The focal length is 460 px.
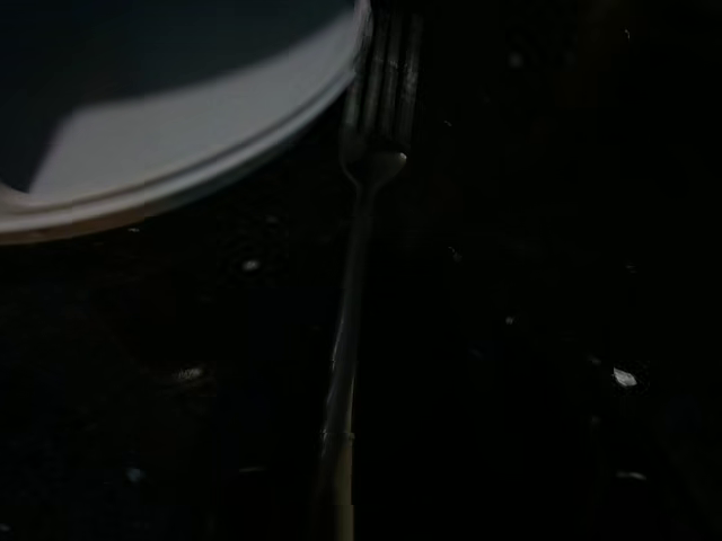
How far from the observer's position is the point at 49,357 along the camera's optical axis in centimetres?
10.3

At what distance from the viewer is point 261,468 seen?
0.08 m

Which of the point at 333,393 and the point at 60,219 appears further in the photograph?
the point at 60,219

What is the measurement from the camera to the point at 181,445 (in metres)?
0.09

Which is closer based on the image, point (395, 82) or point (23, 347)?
point (23, 347)

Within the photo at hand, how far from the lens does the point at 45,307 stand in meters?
0.11

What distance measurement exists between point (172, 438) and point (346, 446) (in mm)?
34

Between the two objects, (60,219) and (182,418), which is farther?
(60,219)

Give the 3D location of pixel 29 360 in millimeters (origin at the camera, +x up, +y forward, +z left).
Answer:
(-21, 103, 75)

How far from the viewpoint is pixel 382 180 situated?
0.415 ft

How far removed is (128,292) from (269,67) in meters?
0.09

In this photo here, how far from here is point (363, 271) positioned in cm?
10.8

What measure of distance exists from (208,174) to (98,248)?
3.5 centimetres

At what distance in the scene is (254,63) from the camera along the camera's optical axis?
15.8 cm

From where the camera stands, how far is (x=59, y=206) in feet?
0.39

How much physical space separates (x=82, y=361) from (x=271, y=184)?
6.5 cm

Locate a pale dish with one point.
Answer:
[170,148]

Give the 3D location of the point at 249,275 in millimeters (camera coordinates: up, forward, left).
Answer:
(-2, 113, 28)
